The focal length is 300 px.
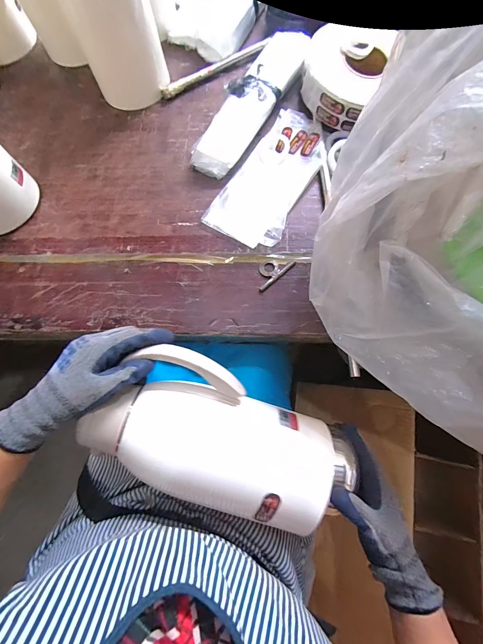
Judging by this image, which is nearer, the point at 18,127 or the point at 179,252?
the point at 179,252

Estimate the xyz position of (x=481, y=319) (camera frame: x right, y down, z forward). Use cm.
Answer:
(19.7, -0.2, 24.9)

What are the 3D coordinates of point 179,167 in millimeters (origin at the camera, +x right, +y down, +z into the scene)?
(-111, -276, 543)

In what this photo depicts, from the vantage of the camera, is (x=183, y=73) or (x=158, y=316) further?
(x=183, y=73)

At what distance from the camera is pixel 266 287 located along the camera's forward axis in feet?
1.54

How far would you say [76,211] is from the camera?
1.728ft

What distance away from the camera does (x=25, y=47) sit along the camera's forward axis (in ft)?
2.07

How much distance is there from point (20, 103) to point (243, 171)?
47.2 cm

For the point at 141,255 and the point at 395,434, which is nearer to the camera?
the point at 141,255

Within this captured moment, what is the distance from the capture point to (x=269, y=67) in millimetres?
552

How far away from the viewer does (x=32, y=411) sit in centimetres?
29.3

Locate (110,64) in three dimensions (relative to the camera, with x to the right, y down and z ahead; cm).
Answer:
(-22.8, -45.0, 53.1)

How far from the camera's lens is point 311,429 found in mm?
365

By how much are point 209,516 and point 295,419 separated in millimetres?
171

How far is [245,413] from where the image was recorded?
364 mm

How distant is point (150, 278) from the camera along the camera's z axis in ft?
1.58

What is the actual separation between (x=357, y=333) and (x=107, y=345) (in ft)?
0.84

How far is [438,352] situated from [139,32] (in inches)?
25.81

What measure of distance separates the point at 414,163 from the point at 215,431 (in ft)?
1.05

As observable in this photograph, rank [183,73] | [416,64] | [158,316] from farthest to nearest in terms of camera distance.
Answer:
[183,73] > [158,316] > [416,64]

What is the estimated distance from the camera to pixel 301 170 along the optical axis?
1.707ft

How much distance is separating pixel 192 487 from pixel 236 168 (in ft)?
1.63

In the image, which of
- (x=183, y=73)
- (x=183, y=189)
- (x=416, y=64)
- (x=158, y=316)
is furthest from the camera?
(x=183, y=73)
